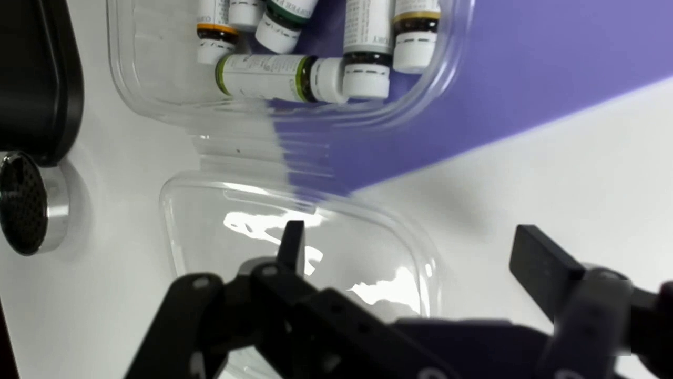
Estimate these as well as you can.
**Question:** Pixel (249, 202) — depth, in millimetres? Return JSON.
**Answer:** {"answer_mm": 248}

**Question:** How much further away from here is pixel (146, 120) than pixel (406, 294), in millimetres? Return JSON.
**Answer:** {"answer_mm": 83}

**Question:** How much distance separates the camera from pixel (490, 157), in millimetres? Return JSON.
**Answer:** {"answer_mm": 177}

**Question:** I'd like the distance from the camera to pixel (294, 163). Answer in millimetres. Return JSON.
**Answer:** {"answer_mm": 228}

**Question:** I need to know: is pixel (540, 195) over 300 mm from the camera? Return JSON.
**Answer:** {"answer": false}

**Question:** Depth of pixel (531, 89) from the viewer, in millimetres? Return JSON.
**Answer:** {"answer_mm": 166}

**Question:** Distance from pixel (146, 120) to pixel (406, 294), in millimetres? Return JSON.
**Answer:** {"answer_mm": 224}

